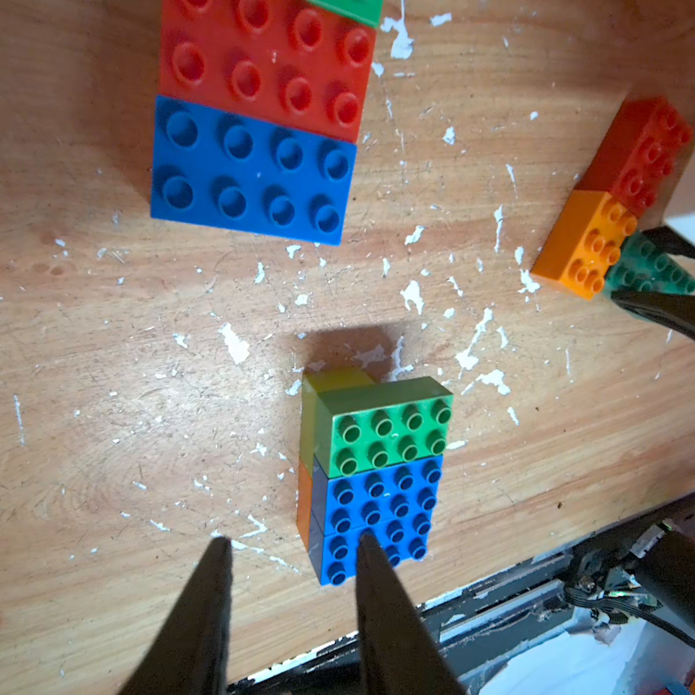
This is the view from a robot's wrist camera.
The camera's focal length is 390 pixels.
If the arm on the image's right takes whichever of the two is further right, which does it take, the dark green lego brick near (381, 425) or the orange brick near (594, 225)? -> The orange brick.
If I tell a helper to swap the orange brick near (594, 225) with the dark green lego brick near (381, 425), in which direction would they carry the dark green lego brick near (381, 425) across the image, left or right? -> Right.
